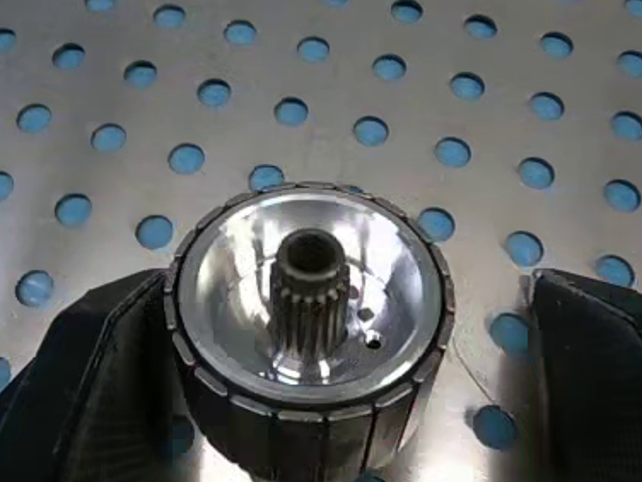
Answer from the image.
(1) Tell me if the short shiny metal roller seen at (309, 330) is beyond 100 millimeters from the camera.
Solution: nope
(2) Tell me if the point at (613, 192) is beyond 70 millimeters from the camera.
Solution: yep
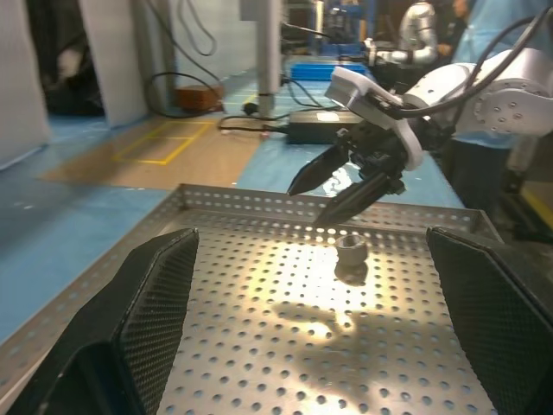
(3) Tell me if the point at (452, 257) is beyond 40 millimeters from the camera.
Solution: yep
(4) Tell me if the roller seen at (351, 251) is beyond 200 millimeters from the camera.
Solution: yep
